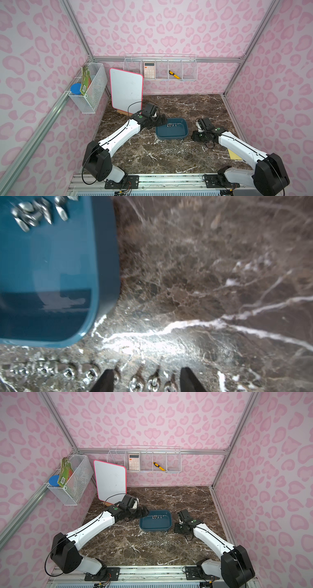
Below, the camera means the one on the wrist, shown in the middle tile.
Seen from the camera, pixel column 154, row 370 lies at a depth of 167 millimetres.
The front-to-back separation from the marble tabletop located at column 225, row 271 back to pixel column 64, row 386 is 56 millimetres.
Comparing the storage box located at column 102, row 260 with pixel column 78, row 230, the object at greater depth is pixel column 78, row 230.
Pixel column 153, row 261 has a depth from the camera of 153 millimetres.
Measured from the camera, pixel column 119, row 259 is 159 millimetres away.
